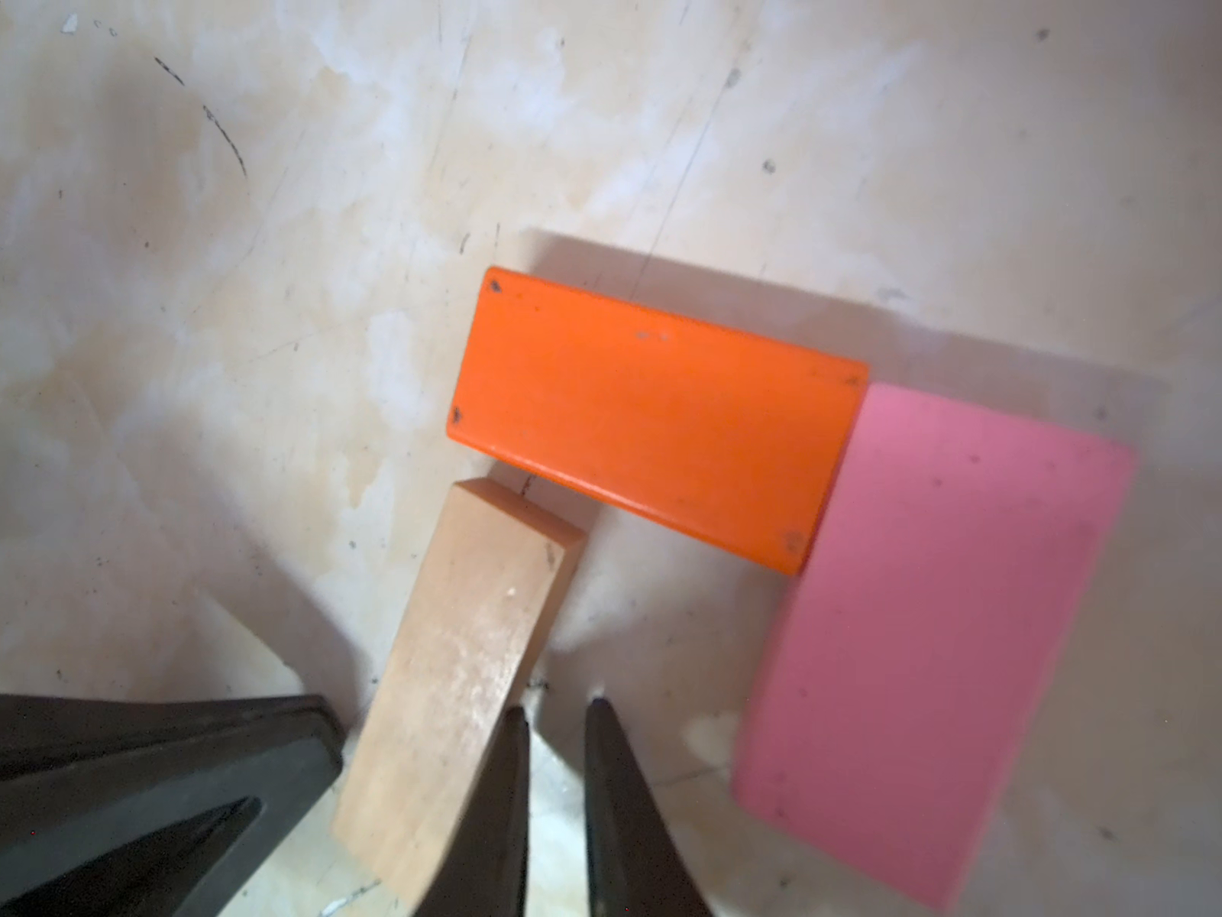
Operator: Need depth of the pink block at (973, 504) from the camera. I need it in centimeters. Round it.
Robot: 6 centimeters
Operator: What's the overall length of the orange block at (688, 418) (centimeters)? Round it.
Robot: 6 centimeters
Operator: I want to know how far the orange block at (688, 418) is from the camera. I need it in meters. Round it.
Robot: 0.08 meters
